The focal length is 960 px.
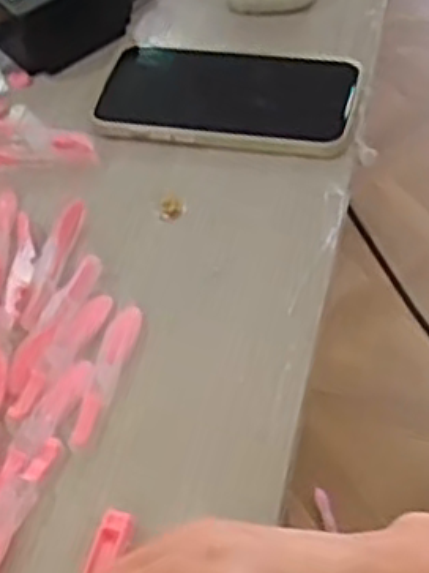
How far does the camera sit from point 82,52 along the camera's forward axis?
585 millimetres

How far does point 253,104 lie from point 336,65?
0.185 ft

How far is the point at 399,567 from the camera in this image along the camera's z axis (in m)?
0.31

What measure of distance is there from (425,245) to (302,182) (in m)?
0.88

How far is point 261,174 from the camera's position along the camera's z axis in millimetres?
511

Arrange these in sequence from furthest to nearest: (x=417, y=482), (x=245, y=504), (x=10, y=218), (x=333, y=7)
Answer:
1. (x=417, y=482)
2. (x=333, y=7)
3. (x=10, y=218)
4. (x=245, y=504)

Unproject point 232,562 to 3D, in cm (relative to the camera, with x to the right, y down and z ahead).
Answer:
(0.5, 7.9, 27.9)

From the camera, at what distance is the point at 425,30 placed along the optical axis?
1778 mm

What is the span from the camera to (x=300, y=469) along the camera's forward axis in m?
1.24

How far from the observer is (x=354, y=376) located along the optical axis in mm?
1277

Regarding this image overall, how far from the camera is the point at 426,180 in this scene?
147.1 centimetres

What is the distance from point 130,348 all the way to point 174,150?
0.415 feet

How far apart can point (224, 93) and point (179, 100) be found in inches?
1.01

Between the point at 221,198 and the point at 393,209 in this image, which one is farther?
the point at 393,209

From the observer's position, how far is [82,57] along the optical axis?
58.3 cm

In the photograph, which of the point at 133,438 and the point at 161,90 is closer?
the point at 133,438

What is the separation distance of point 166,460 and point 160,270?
0.336ft

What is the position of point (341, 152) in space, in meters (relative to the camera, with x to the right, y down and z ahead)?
(0.067, -0.071, 0.510)

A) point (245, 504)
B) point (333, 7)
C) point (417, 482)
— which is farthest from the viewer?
point (417, 482)

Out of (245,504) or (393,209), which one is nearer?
(245,504)

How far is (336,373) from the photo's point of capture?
4.249 ft

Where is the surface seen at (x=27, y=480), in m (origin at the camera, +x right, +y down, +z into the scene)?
(-0.077, 0.080, 0.400)

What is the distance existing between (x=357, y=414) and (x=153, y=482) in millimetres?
870
